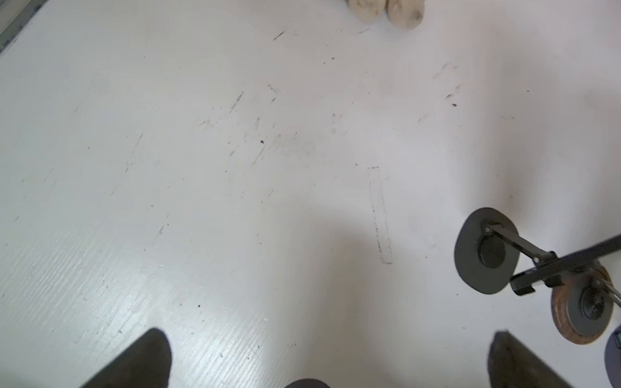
1. Can you tell if pixel 475,311 is closer to the camera than pixel 256,17? Answer in JSON.
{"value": false}
2. Give me the range from the camera to pixel 585,93. Report lengths in inches. Answer in JSON.
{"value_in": 14.3}
3. What depth would a depth sensor at the camera report for pixel 343,64? Report lengths in inches. Answer in JSON.
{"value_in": 11.6}
4. Estimate the distance between the camera and pixel 185,218. Report lengths in inches. Answer in JSON.
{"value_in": 10.7}
